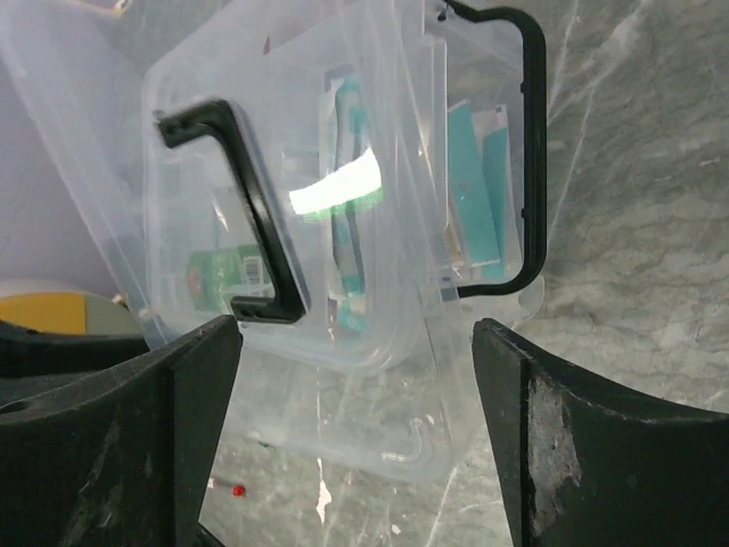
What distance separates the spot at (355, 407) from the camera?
about 34.3 centimeters

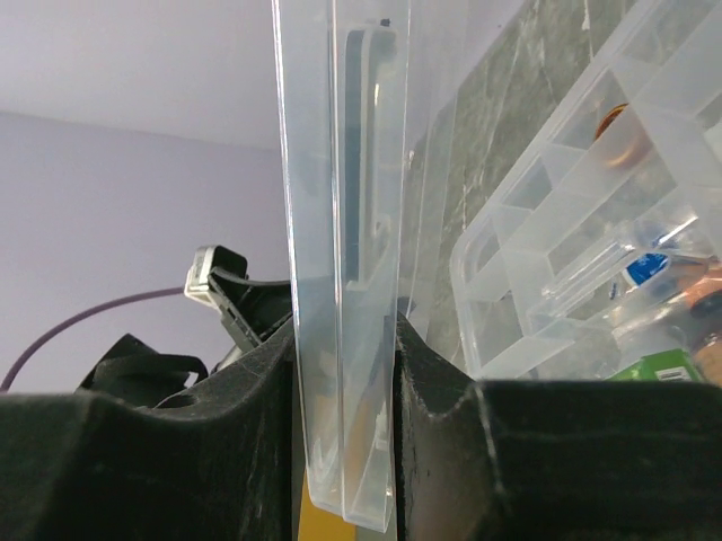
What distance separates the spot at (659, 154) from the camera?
about 14.9 centimeters

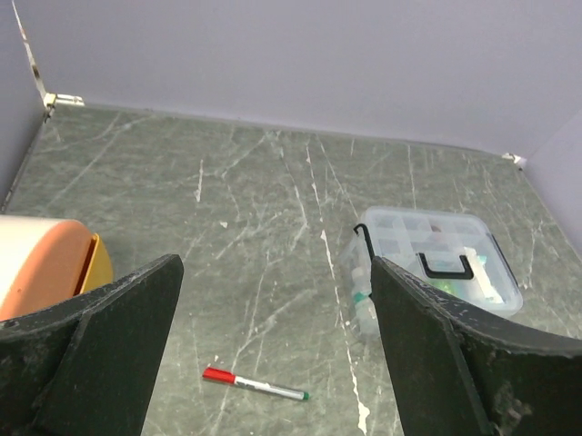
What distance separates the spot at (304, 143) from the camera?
about 78.8 centimeters

